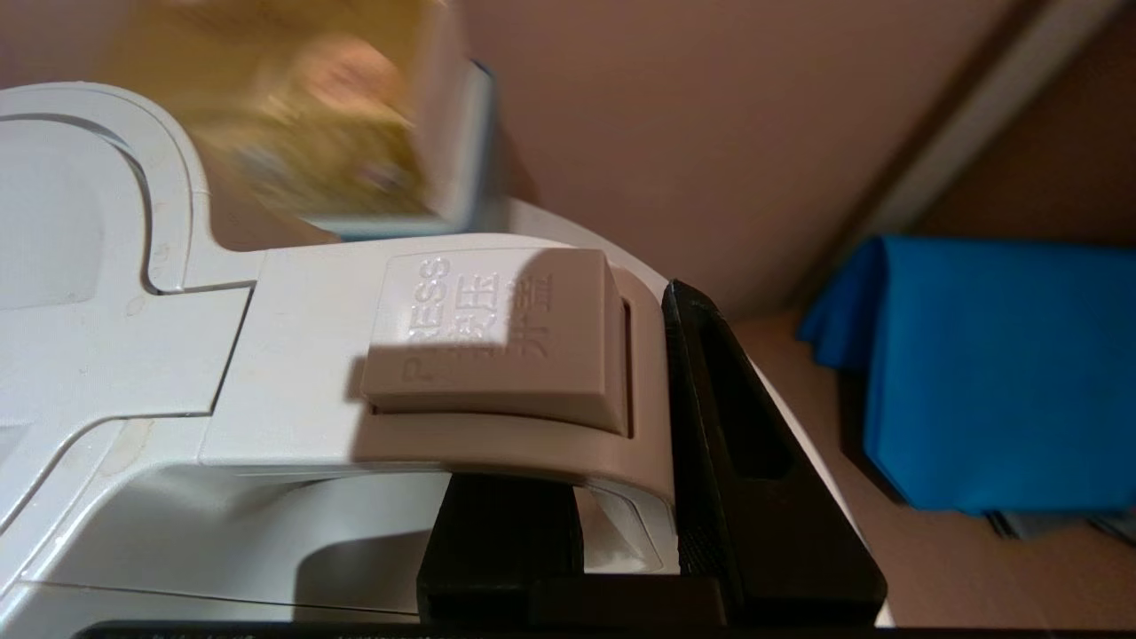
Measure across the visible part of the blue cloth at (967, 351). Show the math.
Actual size ~ 24.2 cm
Edge pixels: (967, 240), (967, 511)
Size in the image = 511 - 240 = 271 px
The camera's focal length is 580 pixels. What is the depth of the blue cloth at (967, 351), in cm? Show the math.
Distance = focal length * actual size / size in the image = 580 * 24.2 / 271 = 51.8 cm
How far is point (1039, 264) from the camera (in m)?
0.509
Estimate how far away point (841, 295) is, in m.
0.551
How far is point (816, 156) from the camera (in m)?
0.490
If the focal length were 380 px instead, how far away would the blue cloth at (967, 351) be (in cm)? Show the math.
Distance = focal length * actual size / size in the image = 380 * 24.2 / 271 = 33.9 cm
